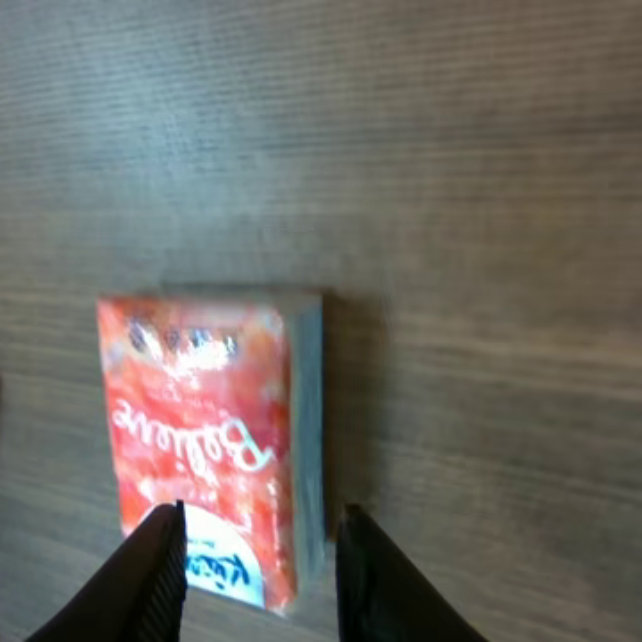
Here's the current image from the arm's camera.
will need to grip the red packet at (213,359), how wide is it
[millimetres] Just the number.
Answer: 50
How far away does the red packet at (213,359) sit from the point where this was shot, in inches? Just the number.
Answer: 4.8
